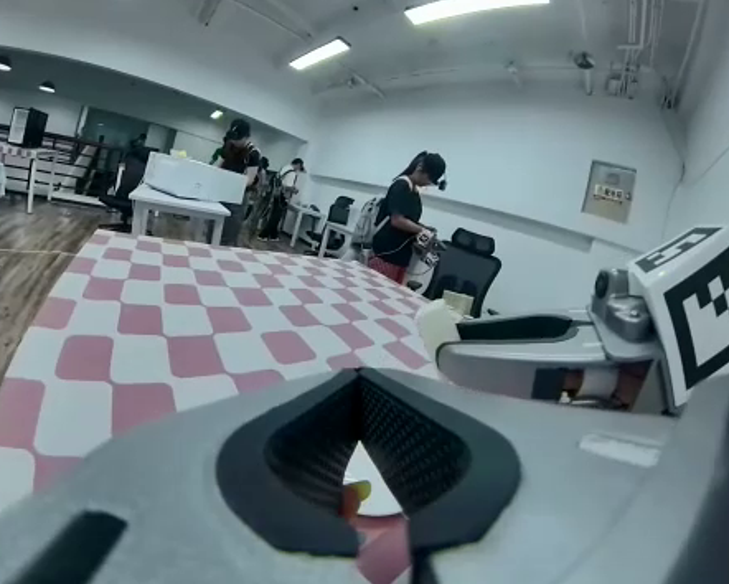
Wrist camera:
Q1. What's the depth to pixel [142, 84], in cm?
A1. Around 256 centimetres.

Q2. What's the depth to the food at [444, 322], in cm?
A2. Around 19 centimetres.

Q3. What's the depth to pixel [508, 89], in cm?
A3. Around 215 centimetres.

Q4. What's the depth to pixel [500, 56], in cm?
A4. Around 189 centimetres.

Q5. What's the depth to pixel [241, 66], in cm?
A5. Around 281 centimetres.

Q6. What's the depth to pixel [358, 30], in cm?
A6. Around 214 centimetres.

